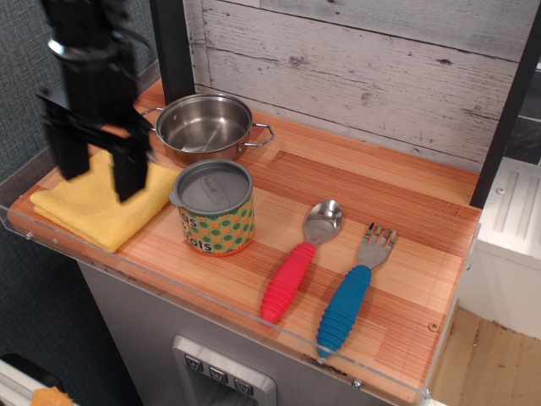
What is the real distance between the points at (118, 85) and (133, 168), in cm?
5.9
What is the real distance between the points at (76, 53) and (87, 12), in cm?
2.6
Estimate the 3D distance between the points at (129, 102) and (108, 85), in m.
0.02
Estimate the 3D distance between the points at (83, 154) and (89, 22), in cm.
12.2
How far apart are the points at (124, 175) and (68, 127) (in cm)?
6.2
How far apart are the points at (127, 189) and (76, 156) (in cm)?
6.3
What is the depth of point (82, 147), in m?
0.41
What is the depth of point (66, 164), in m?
0.40
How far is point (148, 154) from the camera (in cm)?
35.7
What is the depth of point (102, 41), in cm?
33.5
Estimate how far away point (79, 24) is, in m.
0.32
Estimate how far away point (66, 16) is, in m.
0.32
